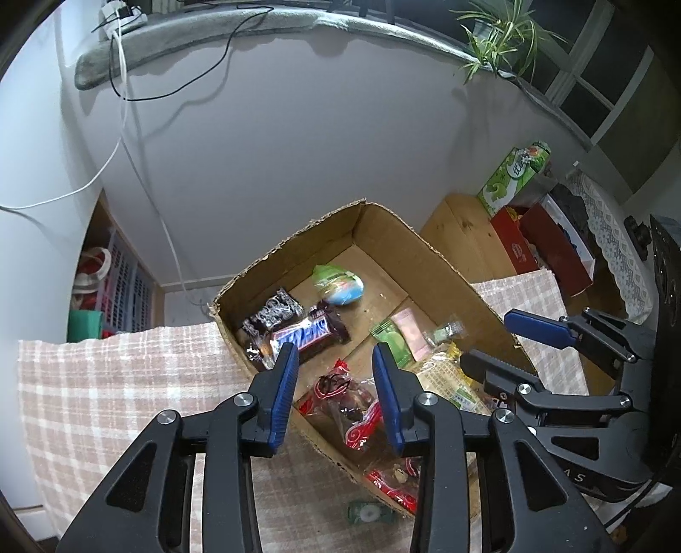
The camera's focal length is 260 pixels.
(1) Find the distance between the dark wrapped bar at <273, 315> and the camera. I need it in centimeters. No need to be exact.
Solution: 21 cm.
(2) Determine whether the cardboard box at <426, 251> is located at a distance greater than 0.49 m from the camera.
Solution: No.
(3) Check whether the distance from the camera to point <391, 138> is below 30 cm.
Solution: No.
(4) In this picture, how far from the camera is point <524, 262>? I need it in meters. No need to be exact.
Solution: 0.64 m.
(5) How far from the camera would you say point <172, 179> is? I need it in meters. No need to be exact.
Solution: 0.46 m.
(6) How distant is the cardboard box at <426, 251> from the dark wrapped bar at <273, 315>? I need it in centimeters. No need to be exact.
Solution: 14 cm.
